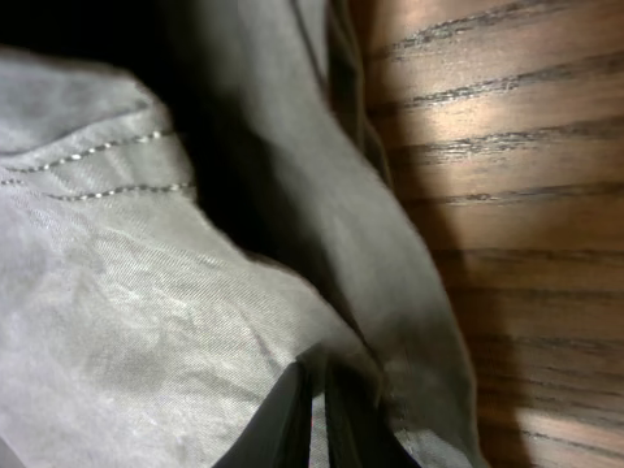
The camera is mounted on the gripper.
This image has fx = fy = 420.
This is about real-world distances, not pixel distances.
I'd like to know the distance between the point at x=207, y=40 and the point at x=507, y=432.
about 9.9 cm
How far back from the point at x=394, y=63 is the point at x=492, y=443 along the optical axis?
about 2.0 cm
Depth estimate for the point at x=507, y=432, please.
about 8.7 cm
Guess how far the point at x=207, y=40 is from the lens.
about 7.9 cm
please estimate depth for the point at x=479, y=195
about 7.2 cm
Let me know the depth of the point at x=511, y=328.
about 7.8 cm
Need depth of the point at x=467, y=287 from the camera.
about 7.9 cm
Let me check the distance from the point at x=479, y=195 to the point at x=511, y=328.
about 2.6 cm
